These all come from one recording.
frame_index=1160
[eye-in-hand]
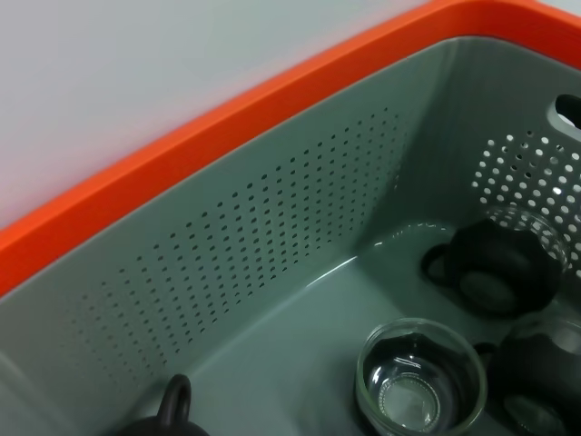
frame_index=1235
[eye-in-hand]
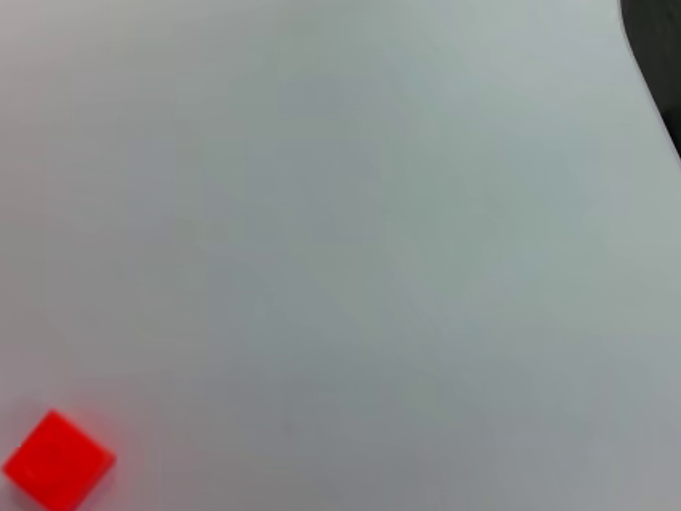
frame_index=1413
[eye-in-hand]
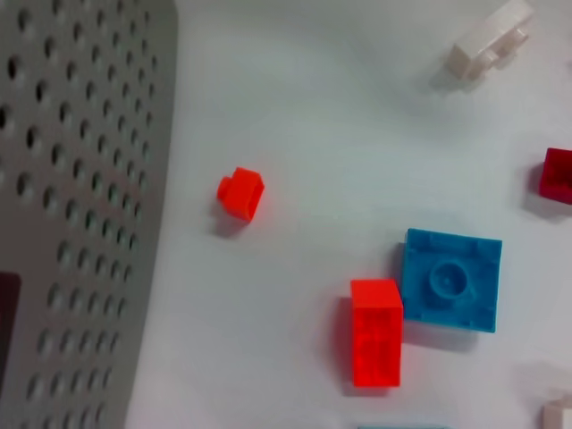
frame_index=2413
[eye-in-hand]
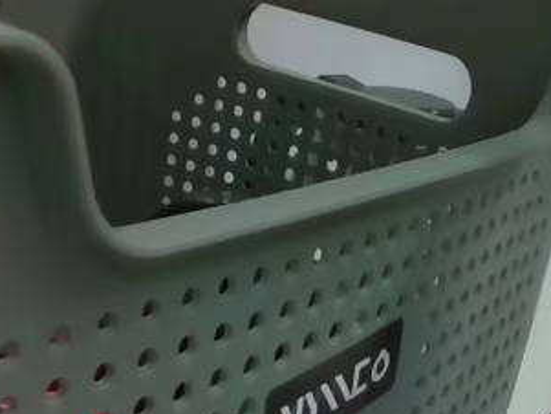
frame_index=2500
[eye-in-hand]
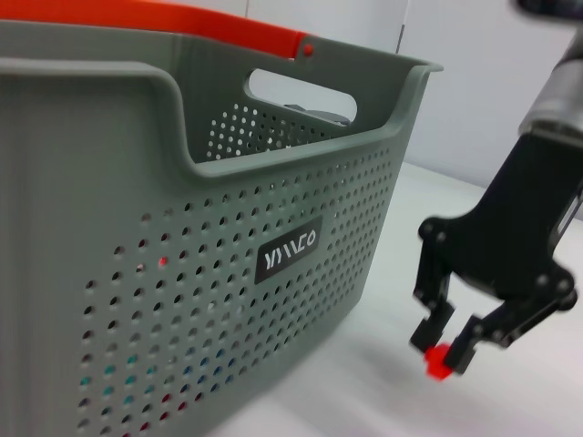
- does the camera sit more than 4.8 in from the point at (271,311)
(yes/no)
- yes
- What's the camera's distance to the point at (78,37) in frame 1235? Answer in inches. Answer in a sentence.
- The depth at the point at (78,37) in frame 1235 is 9.5 in.
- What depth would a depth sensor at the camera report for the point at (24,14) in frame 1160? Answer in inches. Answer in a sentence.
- The estimated depth of the point at (24,14) in frame 1160 from the camera is 7.3 in.
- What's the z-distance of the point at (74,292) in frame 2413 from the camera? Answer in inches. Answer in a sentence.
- The depth at the point at (74,292) in frame 2413 is 7.4 in.
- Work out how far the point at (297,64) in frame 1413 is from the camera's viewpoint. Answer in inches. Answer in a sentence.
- The point at (297,64) in frame 1413 has a depth from the camera of 8.8 in.
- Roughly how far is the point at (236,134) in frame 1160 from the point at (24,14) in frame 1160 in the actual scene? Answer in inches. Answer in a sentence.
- The real-world distance between the point at (236,134) in frame 1160 and the point at (24,14) in frame 1160 is approximately 4.2 in.
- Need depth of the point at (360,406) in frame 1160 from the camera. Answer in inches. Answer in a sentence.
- The depth of the point at (360,406) in frame 1160 is 13.2 in.
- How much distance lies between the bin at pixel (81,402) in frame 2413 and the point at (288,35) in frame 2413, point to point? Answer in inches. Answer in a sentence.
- A string stretched from the bin at pixel (81,402) in frame 2413 to the point at (288,35) in frame 2413 would measure 18.3 in.
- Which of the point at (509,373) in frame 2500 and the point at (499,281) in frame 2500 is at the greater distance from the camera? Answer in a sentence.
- Between the point at (509,373) in frame 2500 and the point at (499,281) in frame 2500, the greater distance from the camera belongs to the point at (509,373) in frame 2500.
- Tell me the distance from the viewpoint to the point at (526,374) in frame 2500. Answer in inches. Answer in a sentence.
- The point at (526,374) in frame 2500 appears at a camera distance of 15.8 in.
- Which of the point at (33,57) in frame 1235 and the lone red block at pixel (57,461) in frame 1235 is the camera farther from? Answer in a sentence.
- Checking the point at (33,57) in frame 1235 against the lone red block at pixel (57,461) in frame 1235, the farther from the camera turns out to be the point at (33,57) in frame 1235.
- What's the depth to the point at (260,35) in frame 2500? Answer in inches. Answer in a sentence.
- The distance from the camera to the point at (260,35) in frame 2500 is 18.8 in.
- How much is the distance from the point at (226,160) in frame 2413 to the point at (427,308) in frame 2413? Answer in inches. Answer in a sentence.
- distance from the point at (226,160) in frame 2413 to the point at (427,308) in frame 2413 is roughly 8.6 in
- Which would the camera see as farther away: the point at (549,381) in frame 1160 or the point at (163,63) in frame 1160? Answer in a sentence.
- Between the point at (163,63) in frame 1160 and the point at (549,381) in frame 1160, the one that lies farther from the camera is the point at (549,381) in frame 1160.
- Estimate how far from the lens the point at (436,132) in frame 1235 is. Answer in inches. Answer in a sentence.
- The image puts the point at (436,132) in frame 1235 at a depth of 9.1 in.
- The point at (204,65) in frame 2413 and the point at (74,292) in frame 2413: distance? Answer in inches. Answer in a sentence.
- Going straight from the point at (204,65) in frame 2413 to the point at (74,292) in frame 2413 covers 12.6 in.
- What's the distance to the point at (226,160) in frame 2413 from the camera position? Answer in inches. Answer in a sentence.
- Measured from the camera, the point at (226,160) in frame 2413 is 19.7 in away.
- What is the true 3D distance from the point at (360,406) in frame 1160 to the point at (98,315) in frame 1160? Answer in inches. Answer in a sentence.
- In the real scene, the point at (360,406) in frame 1160 and the point at (98,315) in frame 1160 are separated by 6.4 in, point to point.
